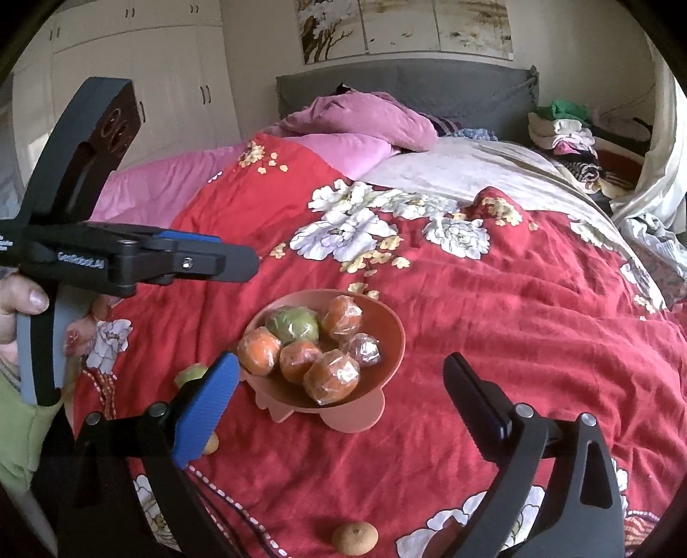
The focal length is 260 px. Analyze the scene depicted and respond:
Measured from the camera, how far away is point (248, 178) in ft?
1.44

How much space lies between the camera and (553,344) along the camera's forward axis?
17.1 centimetres

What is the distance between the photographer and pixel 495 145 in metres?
1.15

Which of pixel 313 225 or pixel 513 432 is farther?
pixel 313 225

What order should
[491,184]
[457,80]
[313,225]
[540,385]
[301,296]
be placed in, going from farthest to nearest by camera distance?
[457,80] > [491,184] > [313,225] > [301,296] > [540,385]

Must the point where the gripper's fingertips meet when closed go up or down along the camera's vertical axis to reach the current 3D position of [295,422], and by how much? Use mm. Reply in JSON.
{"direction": "down", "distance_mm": 71}

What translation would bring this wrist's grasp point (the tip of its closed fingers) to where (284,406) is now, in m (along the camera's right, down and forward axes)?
(-0.043, 0.057, 0.053)

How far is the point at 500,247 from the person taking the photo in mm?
326

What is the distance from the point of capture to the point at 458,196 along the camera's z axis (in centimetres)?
53.5

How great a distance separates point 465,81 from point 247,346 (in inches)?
81.18

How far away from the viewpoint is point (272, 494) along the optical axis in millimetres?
138

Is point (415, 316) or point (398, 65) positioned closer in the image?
point (415, 316)

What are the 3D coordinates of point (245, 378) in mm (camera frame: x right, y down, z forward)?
(-82, 83, 209)

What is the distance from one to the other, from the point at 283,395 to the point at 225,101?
3.04m

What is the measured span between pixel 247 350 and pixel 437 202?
17.56 inches

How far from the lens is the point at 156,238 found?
8.3 cm

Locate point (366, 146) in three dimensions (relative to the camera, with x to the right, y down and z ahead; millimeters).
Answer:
(78, -411, 716)

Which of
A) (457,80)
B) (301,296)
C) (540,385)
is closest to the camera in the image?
(540,385)

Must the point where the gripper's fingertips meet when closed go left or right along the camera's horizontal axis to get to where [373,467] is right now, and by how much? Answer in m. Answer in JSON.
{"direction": "right", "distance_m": 0.021}

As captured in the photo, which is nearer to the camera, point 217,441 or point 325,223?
point 217,441

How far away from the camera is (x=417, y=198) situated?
1.620 ft

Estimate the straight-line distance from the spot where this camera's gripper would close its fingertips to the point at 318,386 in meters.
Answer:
0.06

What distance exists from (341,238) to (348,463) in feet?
0.98

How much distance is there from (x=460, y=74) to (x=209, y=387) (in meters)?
2.12

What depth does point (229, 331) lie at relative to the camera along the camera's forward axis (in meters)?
0.26

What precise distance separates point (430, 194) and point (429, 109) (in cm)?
153.6

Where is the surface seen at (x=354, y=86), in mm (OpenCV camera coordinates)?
(107, -1522, 1629)
